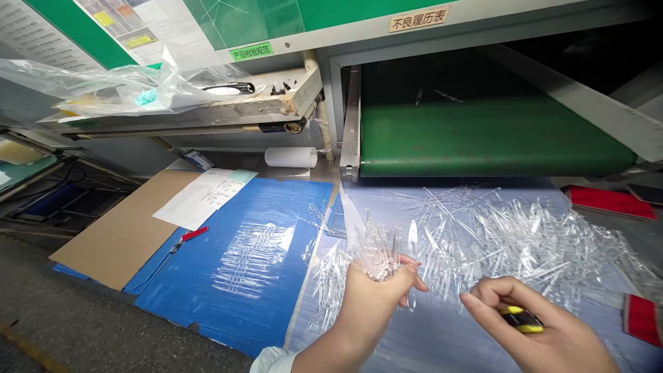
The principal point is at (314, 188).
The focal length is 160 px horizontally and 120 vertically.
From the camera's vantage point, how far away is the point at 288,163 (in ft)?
1.764

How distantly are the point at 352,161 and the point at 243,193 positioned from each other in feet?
1.292

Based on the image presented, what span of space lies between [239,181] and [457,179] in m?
0.676

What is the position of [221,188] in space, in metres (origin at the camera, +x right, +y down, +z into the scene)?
(-0.333, 0.001, 0.582)

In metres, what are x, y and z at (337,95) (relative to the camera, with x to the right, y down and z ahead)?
(0.056, -0.310, 0.410)

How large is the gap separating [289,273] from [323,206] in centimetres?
22.2

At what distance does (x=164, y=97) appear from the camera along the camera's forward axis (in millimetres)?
240

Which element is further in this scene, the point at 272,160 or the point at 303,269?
the point at 272,160

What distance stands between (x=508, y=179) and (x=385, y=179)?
28.7cm

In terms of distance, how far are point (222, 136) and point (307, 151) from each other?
16.07 inches

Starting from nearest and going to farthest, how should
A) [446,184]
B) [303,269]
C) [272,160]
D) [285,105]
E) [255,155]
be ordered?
1. [285,105]
2. [303,269]
3. [446,184]
4. [272,160]
5. [255,155]

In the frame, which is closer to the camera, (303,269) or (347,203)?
(303,269)

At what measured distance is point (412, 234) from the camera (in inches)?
7.92

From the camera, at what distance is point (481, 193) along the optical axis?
39.8 cm

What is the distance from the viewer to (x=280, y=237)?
1.382ft

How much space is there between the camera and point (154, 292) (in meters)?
0.386

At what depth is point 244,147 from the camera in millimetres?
650

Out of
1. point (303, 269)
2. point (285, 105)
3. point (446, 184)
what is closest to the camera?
point (285, 105)

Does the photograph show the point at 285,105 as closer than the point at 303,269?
Yes

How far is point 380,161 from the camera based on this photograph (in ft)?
1.145

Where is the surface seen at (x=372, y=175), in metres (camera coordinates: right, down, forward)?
(0.131, -0.040, 0.372)

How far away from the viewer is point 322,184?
20.09 inches

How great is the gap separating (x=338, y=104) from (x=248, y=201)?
0.453 metres
